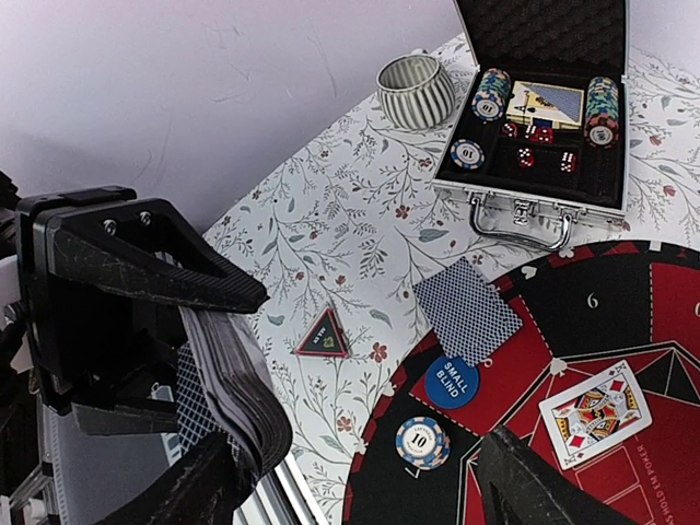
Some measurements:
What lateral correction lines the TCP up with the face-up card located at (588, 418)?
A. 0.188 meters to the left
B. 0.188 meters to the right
B
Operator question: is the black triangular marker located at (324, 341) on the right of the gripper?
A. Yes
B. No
B
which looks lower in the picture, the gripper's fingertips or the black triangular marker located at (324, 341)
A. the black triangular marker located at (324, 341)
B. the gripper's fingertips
B
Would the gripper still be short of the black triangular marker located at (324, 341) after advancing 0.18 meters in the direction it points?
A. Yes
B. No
A
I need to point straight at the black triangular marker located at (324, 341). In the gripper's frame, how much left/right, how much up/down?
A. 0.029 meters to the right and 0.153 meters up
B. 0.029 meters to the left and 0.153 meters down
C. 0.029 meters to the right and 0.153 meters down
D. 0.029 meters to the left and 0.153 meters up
B
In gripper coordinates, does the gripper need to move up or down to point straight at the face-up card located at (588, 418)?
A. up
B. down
B
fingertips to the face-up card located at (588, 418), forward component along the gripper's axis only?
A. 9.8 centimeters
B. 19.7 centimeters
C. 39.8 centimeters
A
